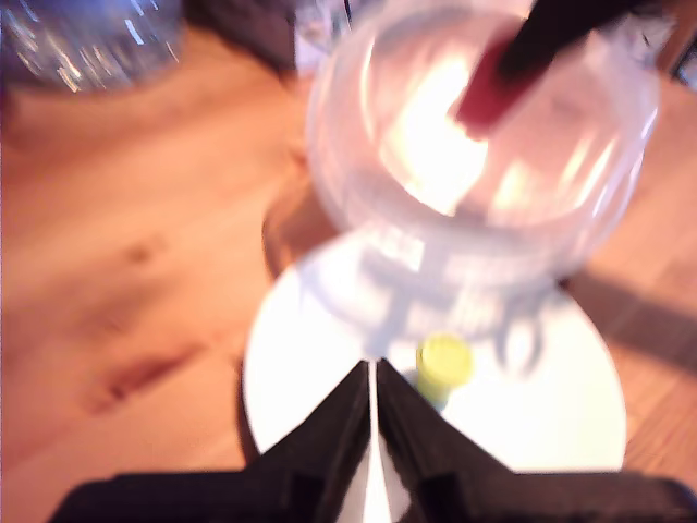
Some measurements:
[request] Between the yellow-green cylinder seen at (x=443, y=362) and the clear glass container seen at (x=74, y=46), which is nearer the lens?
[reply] the yellow-green cylinder
